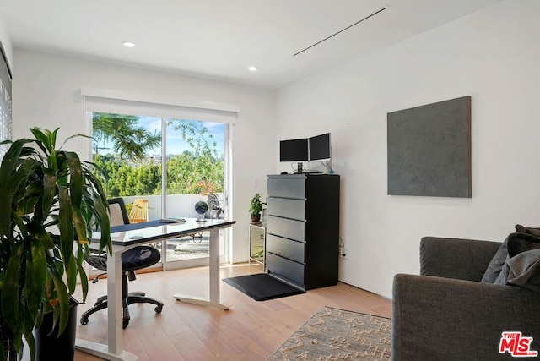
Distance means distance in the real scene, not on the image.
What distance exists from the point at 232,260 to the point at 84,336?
7.91ft

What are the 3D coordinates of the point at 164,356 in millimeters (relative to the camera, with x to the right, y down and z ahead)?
(-710, 1176, 2324)

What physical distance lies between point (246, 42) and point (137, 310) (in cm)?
270

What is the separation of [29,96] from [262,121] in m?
2.81

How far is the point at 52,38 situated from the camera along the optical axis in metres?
3.31

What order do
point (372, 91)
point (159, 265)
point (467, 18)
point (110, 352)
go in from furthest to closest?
point (159, 265) > point (372, 91) > point (467, 18) > point (110, 352)

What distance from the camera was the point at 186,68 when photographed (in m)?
4.21

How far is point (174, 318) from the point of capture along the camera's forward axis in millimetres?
2955

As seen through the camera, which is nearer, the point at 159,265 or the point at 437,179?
the point at 437,179

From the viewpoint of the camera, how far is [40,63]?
367cm

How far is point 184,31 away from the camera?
3133mm

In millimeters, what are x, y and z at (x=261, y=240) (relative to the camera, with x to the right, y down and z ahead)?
(-127, 860, 4977)

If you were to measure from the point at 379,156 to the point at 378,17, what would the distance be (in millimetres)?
1318

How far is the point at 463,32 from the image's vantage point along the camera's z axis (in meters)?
2.81

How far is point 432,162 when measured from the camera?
3.00 meters

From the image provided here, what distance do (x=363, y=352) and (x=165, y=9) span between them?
2.92 metres

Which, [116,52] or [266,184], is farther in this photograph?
[266,184]

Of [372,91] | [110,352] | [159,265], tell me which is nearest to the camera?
[110,352]

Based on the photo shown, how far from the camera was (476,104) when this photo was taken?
8.97ft

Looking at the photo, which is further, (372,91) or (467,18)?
(372,91)

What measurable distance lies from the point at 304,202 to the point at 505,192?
5.89 ft

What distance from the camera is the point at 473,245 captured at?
206 cm

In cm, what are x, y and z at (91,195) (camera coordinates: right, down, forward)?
(-88, 7, 170)
